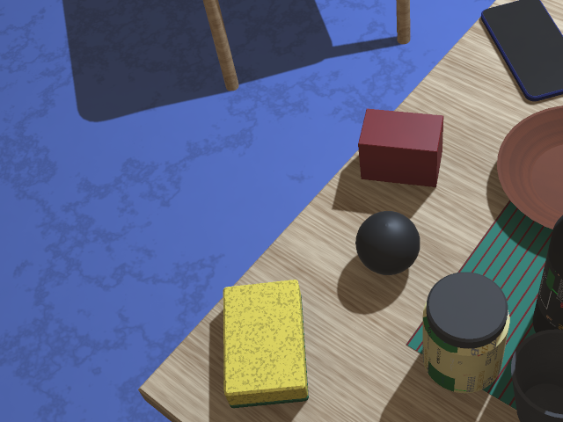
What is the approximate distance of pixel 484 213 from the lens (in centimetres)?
84.6

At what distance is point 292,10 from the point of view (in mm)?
1937

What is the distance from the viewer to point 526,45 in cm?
95.5

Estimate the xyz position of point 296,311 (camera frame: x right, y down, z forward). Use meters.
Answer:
(0.014, 0.091, 0.775)

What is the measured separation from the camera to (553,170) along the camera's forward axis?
0.858 meters

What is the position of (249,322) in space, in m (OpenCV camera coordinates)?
(-0.029, 0.100, 0.775)

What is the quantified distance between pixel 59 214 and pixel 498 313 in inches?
46.57

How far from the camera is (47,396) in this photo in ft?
4.797

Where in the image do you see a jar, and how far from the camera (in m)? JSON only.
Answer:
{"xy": [464, 331], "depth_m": 0.666}

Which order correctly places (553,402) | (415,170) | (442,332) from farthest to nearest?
(415,170), (553,402), (442,332)

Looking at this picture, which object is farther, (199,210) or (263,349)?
(199,210)

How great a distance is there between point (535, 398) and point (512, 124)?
12.14 inches

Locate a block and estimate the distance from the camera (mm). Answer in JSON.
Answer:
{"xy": [401, 147], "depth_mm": 832}

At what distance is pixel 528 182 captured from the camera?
85.1 centimetres

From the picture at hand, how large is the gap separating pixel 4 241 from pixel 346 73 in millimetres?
769

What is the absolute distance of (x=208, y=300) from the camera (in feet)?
5.018

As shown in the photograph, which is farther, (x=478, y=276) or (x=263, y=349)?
(x=263, y=349)

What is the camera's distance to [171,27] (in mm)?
1956

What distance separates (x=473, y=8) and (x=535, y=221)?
3.825ft
